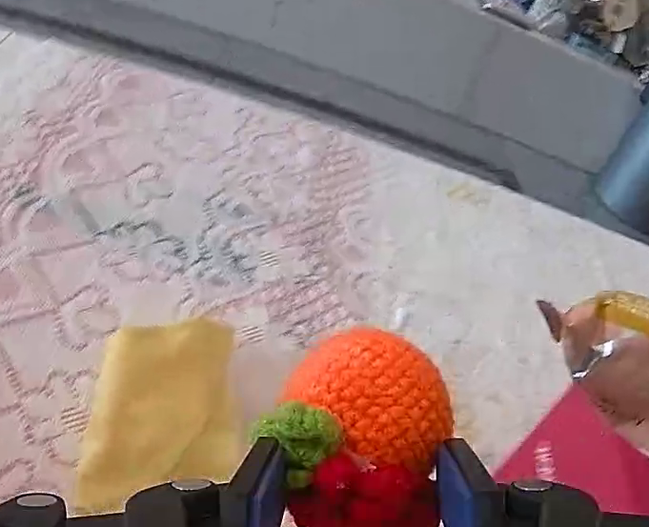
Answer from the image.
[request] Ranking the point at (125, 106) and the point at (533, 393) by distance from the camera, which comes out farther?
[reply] the point at (125, 106)
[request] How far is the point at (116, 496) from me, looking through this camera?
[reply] 31.1 centimetres
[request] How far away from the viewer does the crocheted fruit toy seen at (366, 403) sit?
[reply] 14.6 centimetres
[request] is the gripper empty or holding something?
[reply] holding something
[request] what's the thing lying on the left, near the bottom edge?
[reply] a yellow cloth
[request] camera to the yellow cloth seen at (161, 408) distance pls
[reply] 33.6 centimetres
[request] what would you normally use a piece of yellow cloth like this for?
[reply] Wiping or dusting surfaces.
